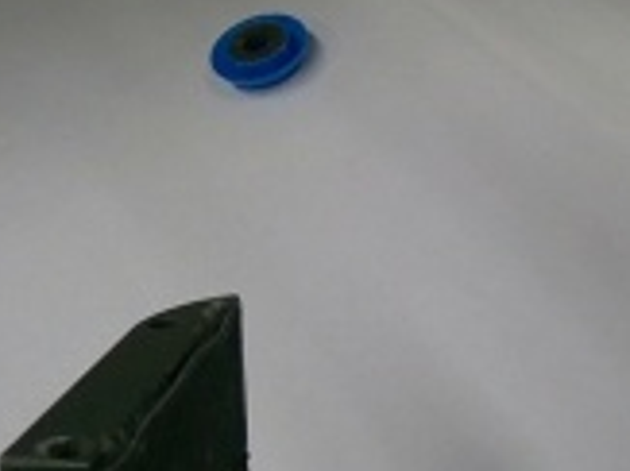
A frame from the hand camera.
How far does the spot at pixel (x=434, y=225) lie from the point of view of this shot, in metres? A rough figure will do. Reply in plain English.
In this image, the depth of the spot at pixel (x=434, y=225) is roughly 0.20 m.
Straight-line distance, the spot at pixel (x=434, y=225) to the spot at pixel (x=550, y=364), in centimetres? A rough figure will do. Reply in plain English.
The real-world distance between the spot at pixel (x=434, y=225) and the spot at pixel (x=550, y=364) is approximately 5 cm.
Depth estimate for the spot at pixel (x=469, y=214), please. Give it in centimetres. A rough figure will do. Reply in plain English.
The estimated depth of the spot at pixel (x=469, y=214) from the camera is 20 cm.
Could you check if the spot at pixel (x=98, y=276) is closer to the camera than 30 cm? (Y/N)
Y.
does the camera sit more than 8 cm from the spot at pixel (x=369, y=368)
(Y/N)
Y.
